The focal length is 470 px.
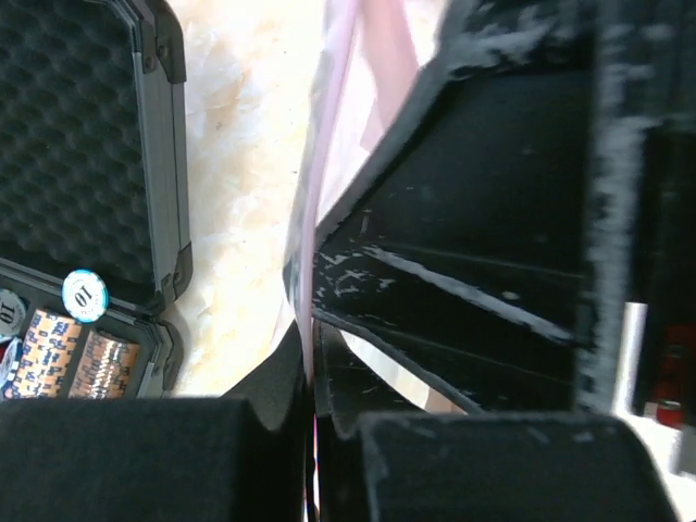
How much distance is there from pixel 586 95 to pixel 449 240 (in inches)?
1.29

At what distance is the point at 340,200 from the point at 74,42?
0.257 meters

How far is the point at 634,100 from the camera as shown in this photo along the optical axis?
0.053m

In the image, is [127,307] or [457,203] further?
[127,307]

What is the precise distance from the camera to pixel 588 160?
0.069 m

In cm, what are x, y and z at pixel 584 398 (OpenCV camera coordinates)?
(3.6, 2.1, 7.4)

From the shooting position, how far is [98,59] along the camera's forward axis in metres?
0.266

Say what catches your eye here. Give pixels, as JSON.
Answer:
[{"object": "pink zipper", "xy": [324, 163]}]

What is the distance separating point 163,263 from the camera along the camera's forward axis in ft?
1.016

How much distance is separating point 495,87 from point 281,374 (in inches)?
2.52

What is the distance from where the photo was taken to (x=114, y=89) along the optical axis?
0.273 m

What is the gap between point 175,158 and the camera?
289 mm

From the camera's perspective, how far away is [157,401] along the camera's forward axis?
3.4 cm

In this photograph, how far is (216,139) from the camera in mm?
408

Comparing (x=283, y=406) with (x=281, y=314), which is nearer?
(x=283, y=406)

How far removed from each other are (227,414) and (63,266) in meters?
0.384

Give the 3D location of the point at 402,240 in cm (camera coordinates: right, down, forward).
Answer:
(1.1, -0.4, 9.5)

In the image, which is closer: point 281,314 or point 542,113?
point 542,113
